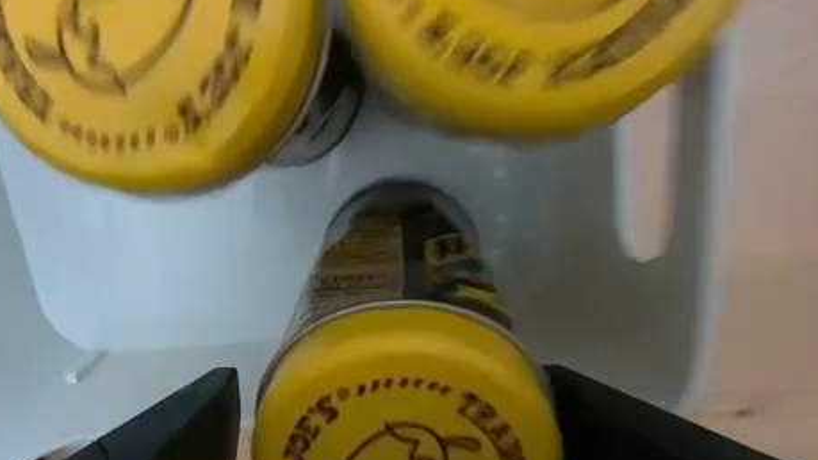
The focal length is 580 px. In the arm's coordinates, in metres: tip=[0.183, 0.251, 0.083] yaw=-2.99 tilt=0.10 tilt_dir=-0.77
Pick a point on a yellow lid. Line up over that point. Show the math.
Yellow lid: at (147, 68)
Where the gripper would land: (380, 398)
Gap right in the image ≈ -0.030 m
Gap up in the image ≈ 0.056 m
Image right, in the arm's axes = (cos(yaw), sin(yaw)) = (cos(-2.99), sin(-2.99)) = (-0.989, -0.151)
Image up, in the arm's axes = (-sin(yaw), cos(yaw)) = (0.151, -0.989)
Move = gap right × image right + gap up × image up = -0.030 × (-0.989, -0.151) + 0.056 × (0.151, -0.989) = (0.038, -0.051) m
New position = tip + move = (0.183, 0.251) + (0.038, -0.051) = (0.221, 0.200) m
Length of the move = √(0.038² + (-0.051)²) = 0.064 m
Lined up before moving (within 0.02 m)? 0.064 ≥ 0.02, so no
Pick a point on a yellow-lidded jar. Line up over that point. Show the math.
Yellow-lidded jar: at (519, 52)
Where the gripper would land: (380, 398)
Gap right in the image ≈ 0.015 m
Gap up in the image ≈ 0.057 m
Image right, in the arm's axes = (cos(yaw), sin(yaw)) = (cos(-2.99), sin(-2.99)) = (-0.989, -0.151)
Image up, in the arm's axes = (-sin(yaw), cos(yaw)) = (0.151, -0.989)
Move = gap right × image right + gap up × image up = 0.015 × (-0.989, -0.151) + 0.057 × (0.151, -0.989) = (-0.006, -0.059) m
New position = tip + move = (0.183, 0.251) + (-0.006, -0.059) = (0.177, 0.192) m
Length of the move = √((-0.006)² + (-0.059)²) = 0.059 m
Lined up before moving (within 0.02 m)? 0.059 ≥ 0.02, so no
